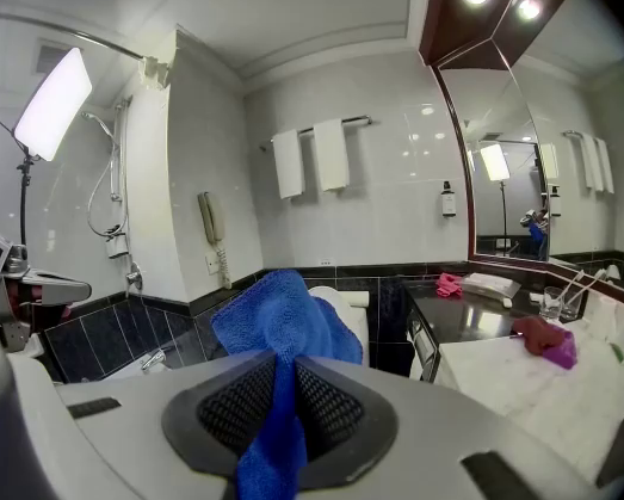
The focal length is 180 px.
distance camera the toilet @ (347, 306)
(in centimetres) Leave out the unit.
77.9
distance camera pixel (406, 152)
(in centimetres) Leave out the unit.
80.8
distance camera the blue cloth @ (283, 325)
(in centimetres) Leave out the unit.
10.5
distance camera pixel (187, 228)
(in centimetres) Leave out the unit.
59.6
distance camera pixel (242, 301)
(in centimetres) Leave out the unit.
11.6
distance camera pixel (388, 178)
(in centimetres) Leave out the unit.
85.2
